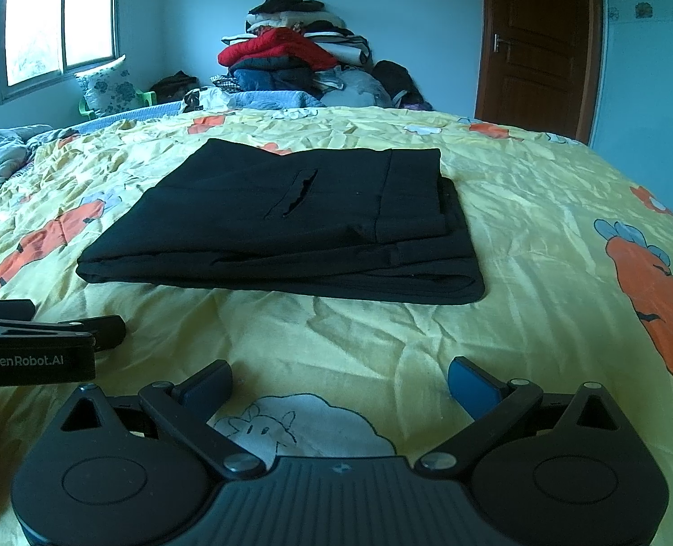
### Determine whether the surface at <335, 48> or the pants located at <291, 227> is closer to the camera.
The pants located at <291, 227>.

### Distance from camera to the surface at <125, 221> minus distance to the surface at <562, 355>: what is it, in millimeters?
I'd say 94 millimetres.

### Work out how far the surface at <221, 226> is from the camera's viewpoint. Measure in millimeters.
Roughly 206 millimetres.

### Please give distance of the surface at <221, 226> from the pants located at <291, 227>. Measure in millimeters.
That's roughly 48 millimetres.

### Any idea how far the surface at <98, 259> is from the surface at <361, 382>, in millimeters?
199 millimetres or so.

### Which one is less deep in the scene, the surface at <361, 382> or the surface at <235, 77>?
The surface at <361, 382>, by the look of it.

